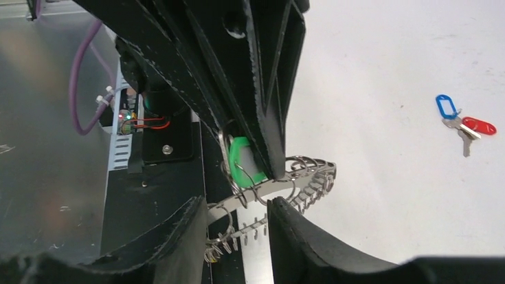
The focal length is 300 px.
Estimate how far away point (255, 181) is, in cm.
14.8
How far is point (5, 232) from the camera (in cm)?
36.0
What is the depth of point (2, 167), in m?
0.403
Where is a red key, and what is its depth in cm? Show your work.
Pixel: (476, 125)
Endpoints: (461, 120), (496, 131)
Apparent span = sqrt((496 - 461)^2 + (131 - 120)^2) = 37 px
Real span ≈ 5.0 cm
Depth = focal length * real span / apparent span = 300 * 5.0 / 37 = 40.5 cm
